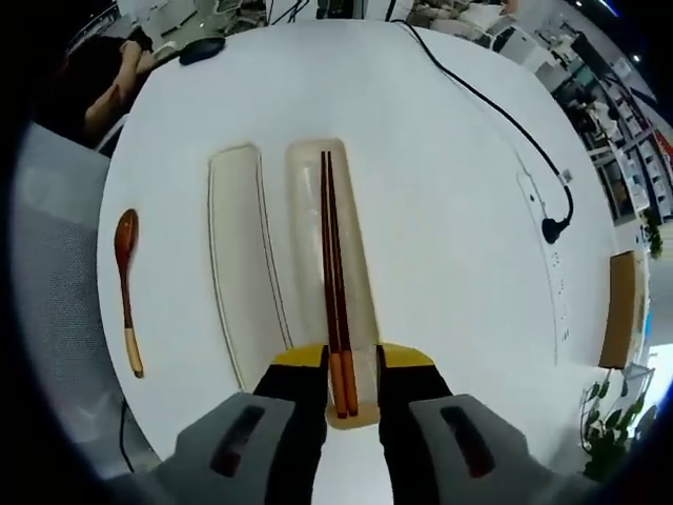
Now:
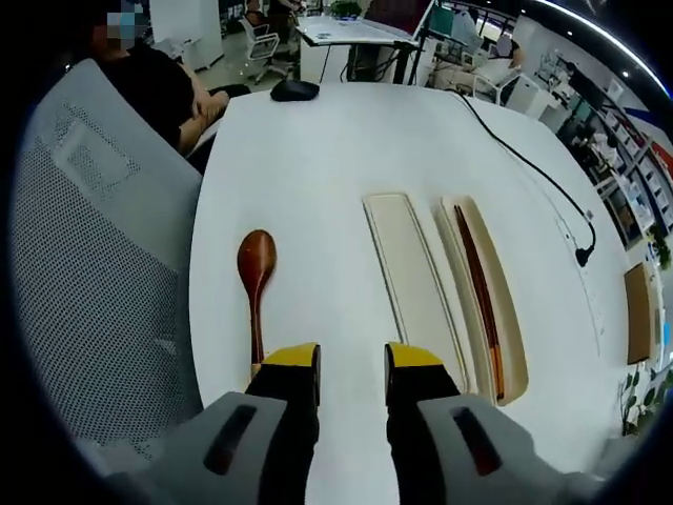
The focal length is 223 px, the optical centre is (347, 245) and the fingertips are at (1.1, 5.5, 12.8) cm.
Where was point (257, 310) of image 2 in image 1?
[125, 285]
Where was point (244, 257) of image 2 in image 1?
[118, 238]
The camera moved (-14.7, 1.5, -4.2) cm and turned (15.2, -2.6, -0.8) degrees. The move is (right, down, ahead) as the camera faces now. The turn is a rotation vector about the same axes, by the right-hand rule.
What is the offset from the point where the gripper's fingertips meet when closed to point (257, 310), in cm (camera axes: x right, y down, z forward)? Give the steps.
Same point in image 1: (125, 285)
Lens distortion: too large to triangulate
Estimated depth ≈ 17.8 cm
Right of the camera ≈ -7.9 cm
Down from the camera ≈ 5.7 cm
From the fingertips = (right, down, depth) - fingertips = (-7.9, 5.7, 17.8) - (1.1, 5.5, 12.8) = (-9.0, 0.2, 5.0) cm
Would closing now pinch that exact spot? no
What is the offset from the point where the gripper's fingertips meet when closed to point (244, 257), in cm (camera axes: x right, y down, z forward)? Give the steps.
Same point in image 1: (118, 238)
Lens distortion: too large to triangulate
Estimated depth ≈ 19.4 cm
Right of the camera ≈ -9.7 cm
Down from the camera ≈ 1.1 cm
From the fingertips = (right, down, depth) - fingertips = (-9.7, 1.1, 19.4) - (1.1, 5.5, 12.8) = (-10.8, -4.4, 6.6) cm
Would closing now pinch that exact spot? no
